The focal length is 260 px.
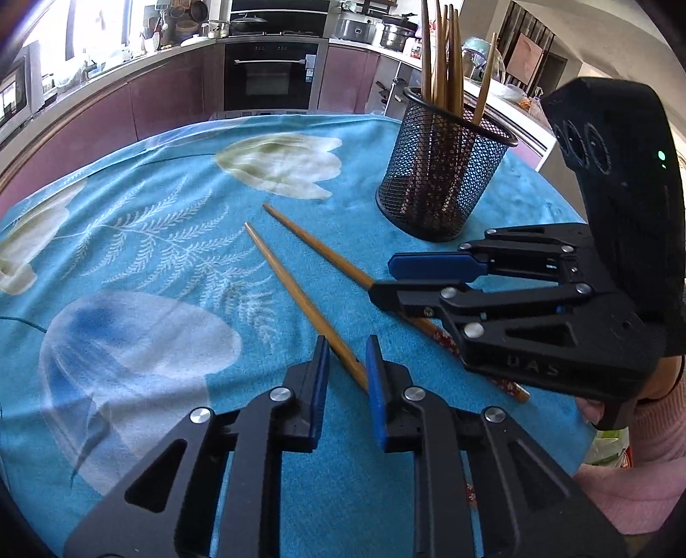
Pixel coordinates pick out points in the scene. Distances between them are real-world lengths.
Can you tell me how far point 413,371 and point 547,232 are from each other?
120 millimetres

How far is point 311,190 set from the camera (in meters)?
0.207

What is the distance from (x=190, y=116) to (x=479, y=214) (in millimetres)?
1847

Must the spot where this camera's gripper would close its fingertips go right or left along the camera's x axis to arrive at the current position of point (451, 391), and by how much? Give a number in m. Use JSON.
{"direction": "right", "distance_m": 0.058}

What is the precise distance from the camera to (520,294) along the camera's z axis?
8.8 centimetres

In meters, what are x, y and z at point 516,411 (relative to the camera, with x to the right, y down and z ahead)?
(0.106, 0.083, 0.123)

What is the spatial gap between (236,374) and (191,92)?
1893mm

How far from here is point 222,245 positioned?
0.514ft

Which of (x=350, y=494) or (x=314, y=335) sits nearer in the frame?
(x=350, y=494)

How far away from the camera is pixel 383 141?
29.1cm

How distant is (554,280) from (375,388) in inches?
4.40

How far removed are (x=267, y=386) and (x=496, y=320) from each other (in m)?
0.104

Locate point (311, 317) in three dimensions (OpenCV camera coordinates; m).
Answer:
(-0.018, 0.022, 0.139)

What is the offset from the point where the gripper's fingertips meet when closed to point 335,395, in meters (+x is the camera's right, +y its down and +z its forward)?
(-0.005, 0.021, -0.013)

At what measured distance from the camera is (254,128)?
25.1 centimetres

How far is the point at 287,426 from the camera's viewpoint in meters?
0.067

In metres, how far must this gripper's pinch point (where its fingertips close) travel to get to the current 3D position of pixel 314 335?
0.017

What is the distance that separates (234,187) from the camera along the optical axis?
0.193 meters

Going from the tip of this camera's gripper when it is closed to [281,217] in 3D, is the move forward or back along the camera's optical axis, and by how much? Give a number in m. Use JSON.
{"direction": "forward", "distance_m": 0.050}

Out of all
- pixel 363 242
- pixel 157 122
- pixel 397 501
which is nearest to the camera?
pixel 397 501

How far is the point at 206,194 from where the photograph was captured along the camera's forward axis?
0.593 feet

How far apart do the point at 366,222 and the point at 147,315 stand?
16.3cm

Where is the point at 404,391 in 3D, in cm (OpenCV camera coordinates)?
(1.9, 3.7, 7.9)

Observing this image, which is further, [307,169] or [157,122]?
[157,122]

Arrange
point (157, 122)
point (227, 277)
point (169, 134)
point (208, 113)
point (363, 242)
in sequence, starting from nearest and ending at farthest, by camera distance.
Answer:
1. point (227, 277)
2. point (363, 242)
3. point (169, 134)
4. point (157, 122)
5. point (208, 113)

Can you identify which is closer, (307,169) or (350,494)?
(350,494)

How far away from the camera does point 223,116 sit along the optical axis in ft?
6.006
